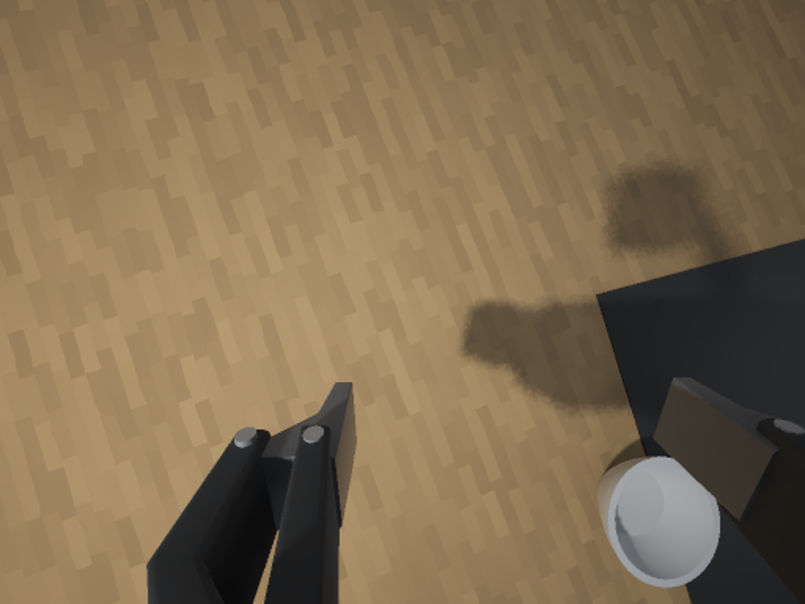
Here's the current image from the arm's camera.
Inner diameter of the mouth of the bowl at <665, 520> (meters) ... 0.071 m
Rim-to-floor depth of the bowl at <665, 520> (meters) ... 0.025 m
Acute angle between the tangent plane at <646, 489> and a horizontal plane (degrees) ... 0°
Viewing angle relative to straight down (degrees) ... 8°
